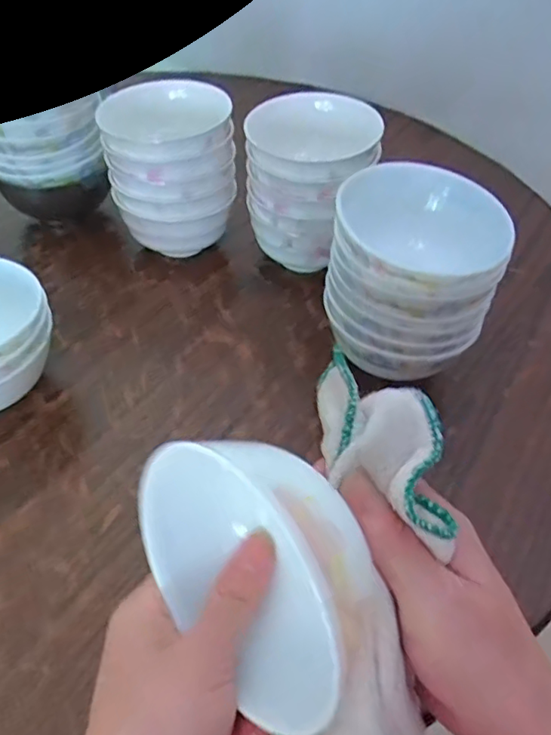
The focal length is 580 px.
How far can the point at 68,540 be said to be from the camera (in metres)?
0.338

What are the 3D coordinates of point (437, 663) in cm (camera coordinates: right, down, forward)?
(6.0, 11.0, 21.6)

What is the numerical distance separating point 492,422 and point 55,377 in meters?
0.318

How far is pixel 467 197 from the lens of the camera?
1.265 feet

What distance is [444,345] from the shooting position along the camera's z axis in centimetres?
37.2

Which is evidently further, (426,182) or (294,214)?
(294,214)

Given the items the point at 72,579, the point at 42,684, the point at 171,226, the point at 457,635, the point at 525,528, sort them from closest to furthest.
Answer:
the point at 457,635
the point at 42,684
the point at 72,579
the point at 525,528
the point at 171,226

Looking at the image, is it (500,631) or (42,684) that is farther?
(42,684)

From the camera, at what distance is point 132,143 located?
0.438 metres

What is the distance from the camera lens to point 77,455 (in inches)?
14.95

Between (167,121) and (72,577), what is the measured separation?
0.330 metres

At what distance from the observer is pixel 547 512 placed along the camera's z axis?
36.5 centimetres

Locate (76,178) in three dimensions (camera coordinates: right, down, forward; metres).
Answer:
(-0.175, -0.166, 0.511)

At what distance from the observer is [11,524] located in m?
0.345

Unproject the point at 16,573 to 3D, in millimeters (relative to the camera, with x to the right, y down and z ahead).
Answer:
(-144, 115, 324)

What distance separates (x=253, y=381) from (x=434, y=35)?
516 mm

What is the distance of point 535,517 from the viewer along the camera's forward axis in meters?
0.363

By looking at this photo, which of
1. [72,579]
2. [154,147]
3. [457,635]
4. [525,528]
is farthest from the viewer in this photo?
[154,147]

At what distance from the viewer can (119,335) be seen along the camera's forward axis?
0.456 m

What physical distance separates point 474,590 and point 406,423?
69 millimetres

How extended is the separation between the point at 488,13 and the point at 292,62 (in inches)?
10.91

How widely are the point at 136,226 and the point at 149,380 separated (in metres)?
0.145

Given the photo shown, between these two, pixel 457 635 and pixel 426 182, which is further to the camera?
pixel 426 182
